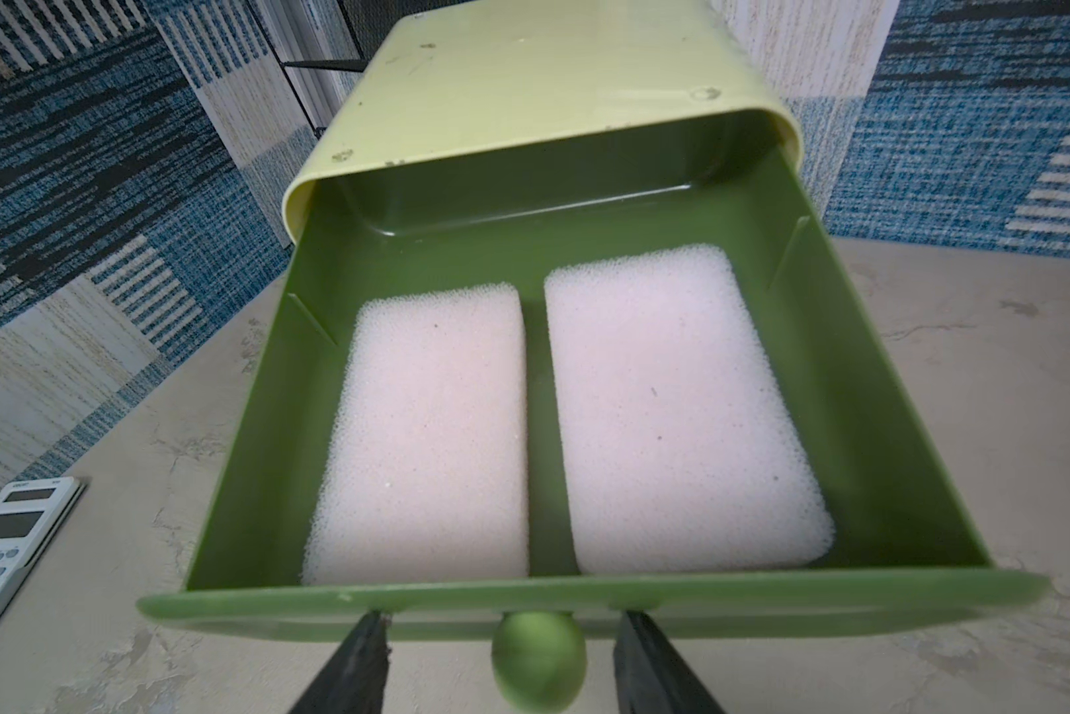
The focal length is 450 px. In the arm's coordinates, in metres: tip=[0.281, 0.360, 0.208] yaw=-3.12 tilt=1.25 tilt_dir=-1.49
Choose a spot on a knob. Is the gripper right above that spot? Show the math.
Knob: at (538, 664)
Where the gripper would land: (511, 659)
Gap right in the picture ~ 0.006 m
Gap up in the picture ~ 0.000 m
Picture right, in the arm's axes = (cos(yaw), sin(yaw)) = (cos(-3.12), sin(-3.12)) = (-1.000, -0.022)
Picture up, in the arm's axes = (-sin(yaw), cos(yaw)) = (0.022, -1.000)
Move = gap right * picture right + gap up * picture up = 0.006 * (-1.000, -0.022) + 0.000 * (0.022, -1.000) = (-0.006, 0.000) m
Goal = tip + move = (0.281, 0.360) + (-0.006, 0.000) = (0.275, 0.360) m
Length of the move = sqrt((-0.006)**2 + 0.000**2) = 0.006 m
Lined up (within 0.02 m)? 0.006 < 0.02, so yes
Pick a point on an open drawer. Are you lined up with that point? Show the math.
Open drawer: at (262, 441)
Where the gripper would land: (511, 659)
Gap right in the picture ~ -0.088 m
Gap up in the picture ~ 0.067 m
Picture right, in the arm's axes = (cos(yaw), sin(yaw)) = (cos(-3.12), sin(-3.12)) = (-1.000, -0.022)
Picture up, in the arm's axes = (-sin(yaw), cos(yaw)) = (0.022, -1.000)
Move = gap right * picture right + gap up * picture up = -0.088 * (-1.000, -0.022) + 0.067 * (0.022, -1.000) = (0.089, -0.065) m
Goal = tip + move = (0.281, 0.360) + (0.089, -0.065) = (0.370, 0.295) m
Length of the move = sqrt(0.089**2 + (-0.065)**2) = 0.110 m
Lined up (within 0.02 m)? 0.110 >= 0.02, so no
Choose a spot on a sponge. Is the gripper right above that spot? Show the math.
Sponge: at (426, 441)
Where the gripper would land: (511, 659)
Gap right in the picture ~ -0.032 m
Gap up in the picture ~ 0.072 m
Picture right, in the arm's axes = (cos(yaw), sin(yaw)) = (cos(-3.12), sin(-3.12)) = (-1.000, -0.022)
Picture up, in the arm's axes = (-sin(yaw), cos(yaw)) = (0.022, -1.000)
Move = gap right * picture right + gap up * picture up = -0.032 * (-1.000, -0.022) + 0.072 * (0.022, -1.000) = (0.034, -0.071) m
Goal = tip + move = (0.281, 0.360) + (0.034, -0.071) = (0.315, 0.289) m
Length of the move = sqrt(0.034**2 + (-0.071)**2) = 0.079 m
Lined up (within 0.02 m)? 0.079 >= 0.02, so no
